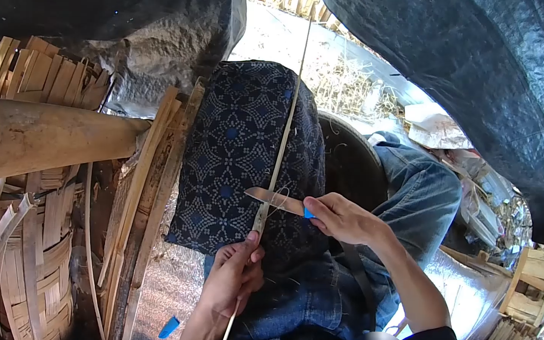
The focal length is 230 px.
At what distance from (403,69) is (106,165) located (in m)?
0.83

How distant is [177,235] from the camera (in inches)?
12.55

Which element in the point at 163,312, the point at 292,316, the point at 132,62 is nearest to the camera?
the point at 292,316

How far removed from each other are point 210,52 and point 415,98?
3.428 ft

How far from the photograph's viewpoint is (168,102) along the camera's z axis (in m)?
0.39

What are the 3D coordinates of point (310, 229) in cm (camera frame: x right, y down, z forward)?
(5.9, 8.9, 34.1)

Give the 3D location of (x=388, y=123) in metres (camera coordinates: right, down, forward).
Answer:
(0.596, -0.239, 1.061)

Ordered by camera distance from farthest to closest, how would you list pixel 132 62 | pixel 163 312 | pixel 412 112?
pixel 412 112, pixel 132 62, pixel 163 312

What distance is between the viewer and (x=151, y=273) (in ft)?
1.46

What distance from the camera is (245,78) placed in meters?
0.36

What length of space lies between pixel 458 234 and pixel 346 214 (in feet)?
4.74

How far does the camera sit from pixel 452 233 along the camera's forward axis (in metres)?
1.14

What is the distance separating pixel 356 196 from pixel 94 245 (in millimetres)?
767

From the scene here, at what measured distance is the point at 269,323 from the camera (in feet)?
0.87

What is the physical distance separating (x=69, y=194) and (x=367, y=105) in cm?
115.1

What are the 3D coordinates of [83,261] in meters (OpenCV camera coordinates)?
(-0.512, 0.249, 0.444)

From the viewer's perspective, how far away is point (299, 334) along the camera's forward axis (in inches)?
11.01

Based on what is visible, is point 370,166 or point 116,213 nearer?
point 116,213

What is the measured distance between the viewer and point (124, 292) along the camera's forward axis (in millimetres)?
428

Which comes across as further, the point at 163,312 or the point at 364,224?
the point at 163,312

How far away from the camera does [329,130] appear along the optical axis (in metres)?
0.66

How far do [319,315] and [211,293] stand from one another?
142 millimetres

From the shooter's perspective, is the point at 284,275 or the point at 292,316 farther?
the point at 284,275
